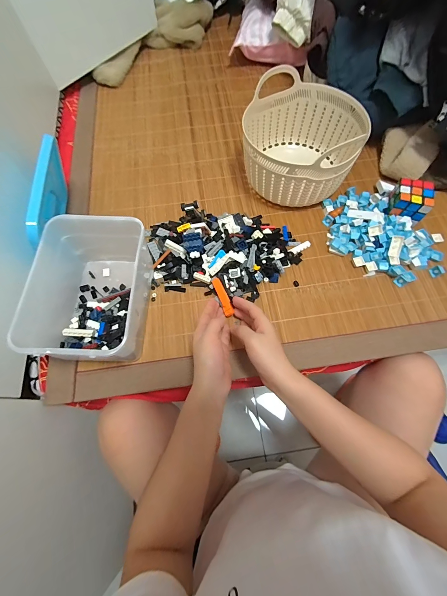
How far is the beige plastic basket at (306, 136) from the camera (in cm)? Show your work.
Edge pixels: (326, 84), (268, 201)
True size: about 26.3 cm
Apparent size = sqrt((326 - 268)^2 + (201 - 84)^2) = 131 px
Focal length: about 270 px
Depth = focal length * true size / apparent size = 270 * 26.3 / 131 = 54.2 cm
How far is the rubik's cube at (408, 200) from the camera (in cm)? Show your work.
Edge pixels: (389, 200), (434, 200)
True size: about 8.7 cm
Apparent size = 434 - 389 = 45 px
Depth = focal length * true size / apparent size = 270 * 8.7 / 45 = 52.2 cm
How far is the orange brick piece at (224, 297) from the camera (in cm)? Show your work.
Edge pixels: (214, 277), (231, 317)
True size: about 7.7 cm
Apparent size = sqrt((231 - 214)^2 + (317 - 277)^2) = 43 px
Depth = focal length * true size / apparent size = 270 * 7.7 / 43 = 48.3 cm
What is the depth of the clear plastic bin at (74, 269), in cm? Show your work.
Edge pixels: (79, 214), (79, 360)
True size: about 23.3 cm
Apparent size = 360 - 214 = 146 px
Depth = focal length * true size / apparent size = 270 * 23.3 / 146 = 43.1 cm
